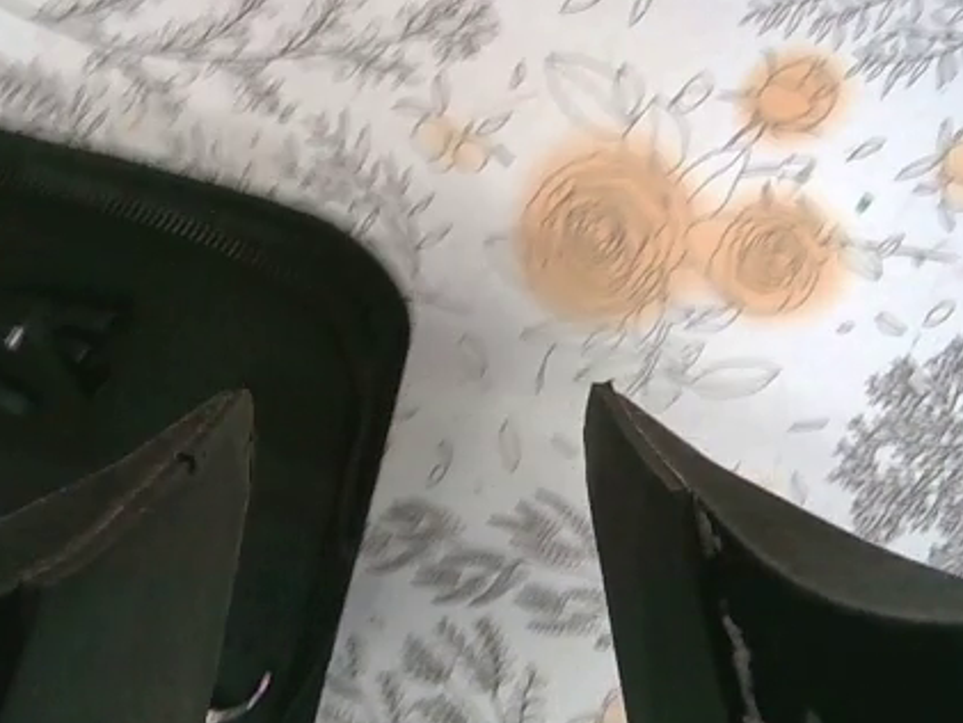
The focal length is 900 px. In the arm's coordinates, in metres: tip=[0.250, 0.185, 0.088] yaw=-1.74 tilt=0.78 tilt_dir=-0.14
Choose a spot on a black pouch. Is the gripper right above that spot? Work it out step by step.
Black pouch: pixel (122, 364)
Going straight down, the gripper lands at: (432, 344)
Error right in the image ~ -0.072 m
Error up in the image ~ -0.003 m
Image right, in the arm's axes = (cos(yaw), sin(yaw)) = (cos(-1.74), sin(-1.74)) = (-0.168, -0.986)
Image up, in the arm's axes = (-sin(yaw), cos(yaw)) = (0.986, -0.168)
Move = error right * image right + error up * image up = -0.072 * (-0.168, -0.986) + (-0.003) * (0.986, -0.168) = (0.009, 0.071) m
New position = tip + move = (0.250, 0.185) + (0.009, 0.071) = (0.259, 0.256) m
Distance to move = sqrt(0.009**2 + 0.071**2) = 0.072 m
Lined up (within 0.02 m)? 0.072 >= 0.02, so no
